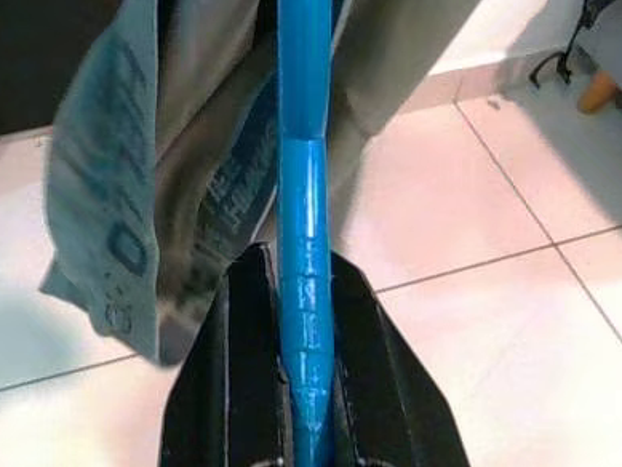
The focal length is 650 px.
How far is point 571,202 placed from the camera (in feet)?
3.700

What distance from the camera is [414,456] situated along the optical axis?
70 millimetres

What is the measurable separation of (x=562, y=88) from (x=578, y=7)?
0.572ft

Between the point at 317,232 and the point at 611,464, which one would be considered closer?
the point at 317,232

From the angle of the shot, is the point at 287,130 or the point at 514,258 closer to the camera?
the point at 287,130

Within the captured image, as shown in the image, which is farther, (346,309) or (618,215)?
(618,215)

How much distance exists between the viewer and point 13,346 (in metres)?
0.895

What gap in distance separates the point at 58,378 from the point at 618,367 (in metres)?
0.781

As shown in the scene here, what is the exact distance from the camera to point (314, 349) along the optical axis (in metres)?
0.076

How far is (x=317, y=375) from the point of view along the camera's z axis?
0.075 meters

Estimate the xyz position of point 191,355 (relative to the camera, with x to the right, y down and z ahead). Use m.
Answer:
(-0.015, 0.015, 0.082)

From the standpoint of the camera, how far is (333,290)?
0.291ft

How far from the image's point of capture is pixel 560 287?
1038 mm

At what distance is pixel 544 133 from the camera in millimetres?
1211

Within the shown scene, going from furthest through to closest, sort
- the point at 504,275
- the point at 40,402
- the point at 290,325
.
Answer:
the point at 504,275 → the point at 40,402 → the point at 290,325

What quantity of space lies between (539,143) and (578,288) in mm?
289

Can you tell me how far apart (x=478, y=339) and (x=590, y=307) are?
0.182 metres

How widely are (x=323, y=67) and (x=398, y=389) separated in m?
0.042

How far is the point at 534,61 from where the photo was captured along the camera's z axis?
1214 mm

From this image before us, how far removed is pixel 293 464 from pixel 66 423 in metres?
0.874

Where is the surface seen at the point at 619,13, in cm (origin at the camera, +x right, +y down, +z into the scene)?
(46.6, -33.7, 101.8)

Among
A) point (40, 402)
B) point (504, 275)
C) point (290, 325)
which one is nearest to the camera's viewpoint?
point (290, 325)

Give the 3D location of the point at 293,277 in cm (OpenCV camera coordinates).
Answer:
(-0.2, 0.5, 8.0)
